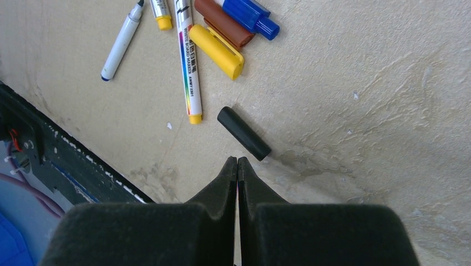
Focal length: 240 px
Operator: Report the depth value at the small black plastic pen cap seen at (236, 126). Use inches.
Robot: 6.2
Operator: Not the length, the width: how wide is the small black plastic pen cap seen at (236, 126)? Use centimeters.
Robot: 1.2
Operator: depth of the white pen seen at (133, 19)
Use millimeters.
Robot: 177
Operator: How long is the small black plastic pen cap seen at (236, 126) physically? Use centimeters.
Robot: 4.1
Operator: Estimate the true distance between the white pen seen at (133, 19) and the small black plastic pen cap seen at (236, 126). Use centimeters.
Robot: 11.4
